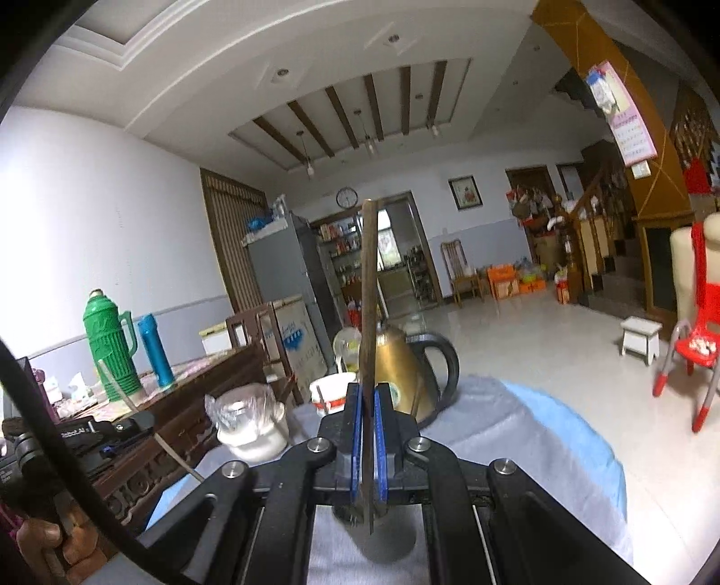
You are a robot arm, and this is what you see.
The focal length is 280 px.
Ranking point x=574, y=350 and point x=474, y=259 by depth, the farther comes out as point x=474, y=259.
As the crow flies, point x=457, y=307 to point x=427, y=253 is 3.6 feet.
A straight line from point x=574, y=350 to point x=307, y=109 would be 10.8 feet long.
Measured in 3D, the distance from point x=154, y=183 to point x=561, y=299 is 14.0 feet.
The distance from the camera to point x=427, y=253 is 14.8 feet.
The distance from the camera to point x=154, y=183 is 5.2 feet.
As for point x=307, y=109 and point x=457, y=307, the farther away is point x=457, y=307.
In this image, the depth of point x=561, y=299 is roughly 8.7 feet.
